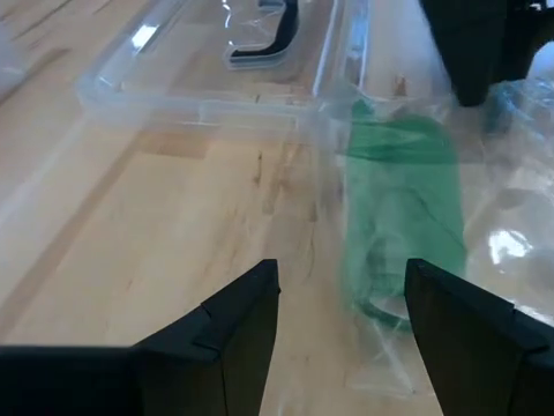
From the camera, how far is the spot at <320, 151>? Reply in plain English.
From the lens, the spot at <320, 151> is about 8.8 inches away.
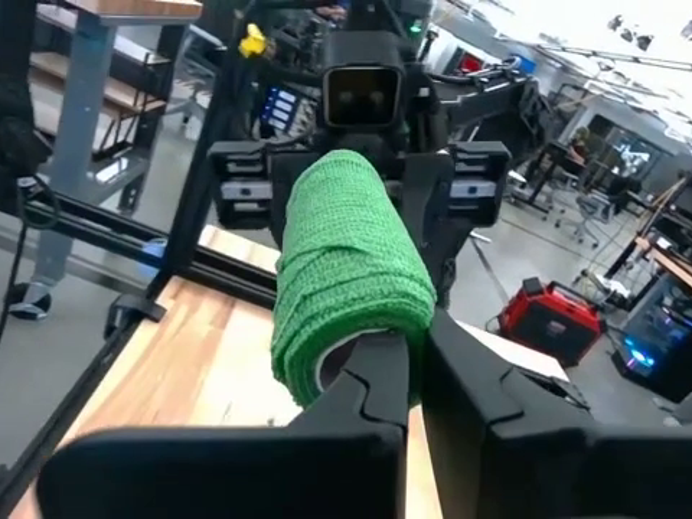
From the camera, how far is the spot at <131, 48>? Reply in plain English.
From the lens, the spot at <131, 48> is about 58.5 inches away.
